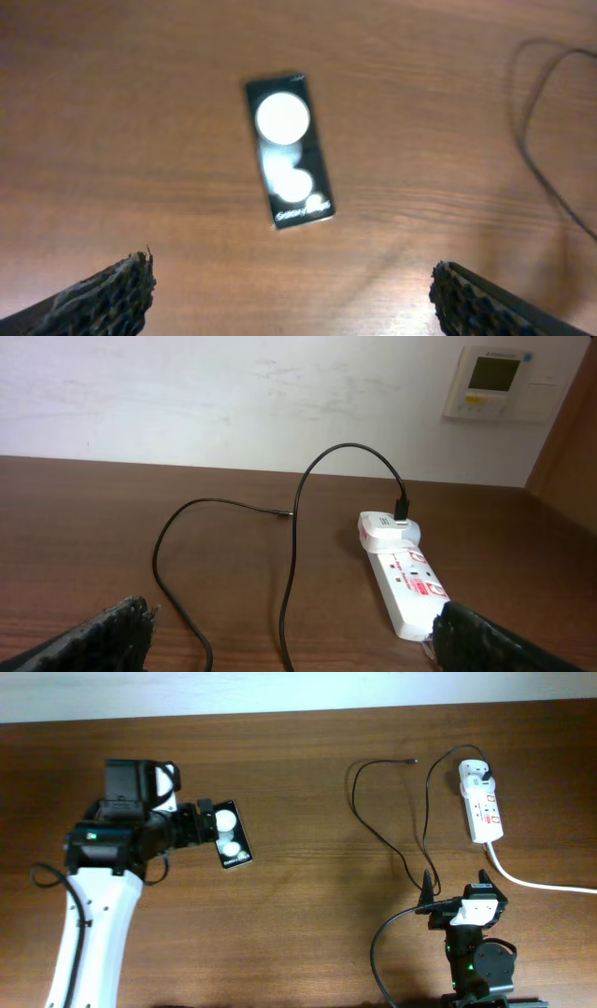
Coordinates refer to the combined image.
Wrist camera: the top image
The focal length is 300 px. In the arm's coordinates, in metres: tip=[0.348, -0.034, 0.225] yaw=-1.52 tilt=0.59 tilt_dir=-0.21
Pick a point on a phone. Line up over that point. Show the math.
Phone: pixel (288, 152)
Spot straight below the gripper: (260, 224)
Offset right in the image ≈ 0.029 m
Offset up in the image ≈ 0.079 m
Image right, in the arm's axes = (cos(yaw), sin(yaw)) = (cos(-1.52), sin(-1.52)) = (0.051, -0.999)
Image up, in the arm's axes = (-sin(yaw), cos(yaw)) = (0.999, 0.051)
Move = offset right · image right + offset up · image up = 0.029 · (0.051, -0.999) + 0.079 · (0.999, 0.051) = (0.080, -0.025) m
Goal = tip + move = (0.348, -0.034) + (0.080, -0.025) = (0.428, -0.059) m
Length of the move = √(0.080² + (-0.025)²) = 0.084 m
Lined up to begin with (within 0.02 m)? 0.084 ≥ 0.02, so no
